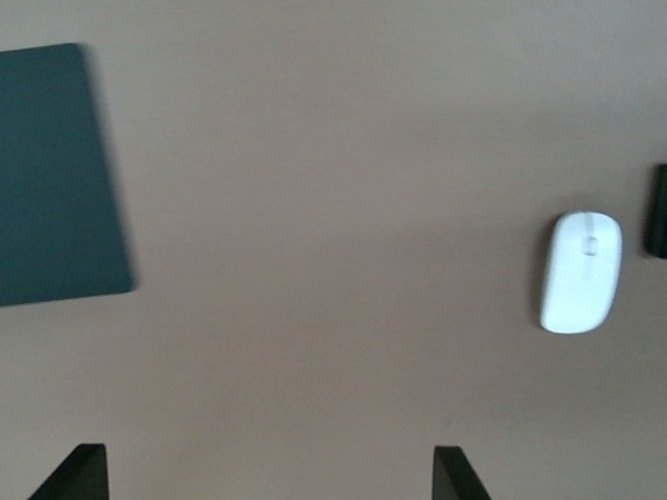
Which direction, right or left, would a camera pan that heads away from the white mouse?
(A) right
(B) left
B
Cutting the print down the middle and keeping only the right piece, would you still have most of the white mouse?
(A) yes
(B) no
A
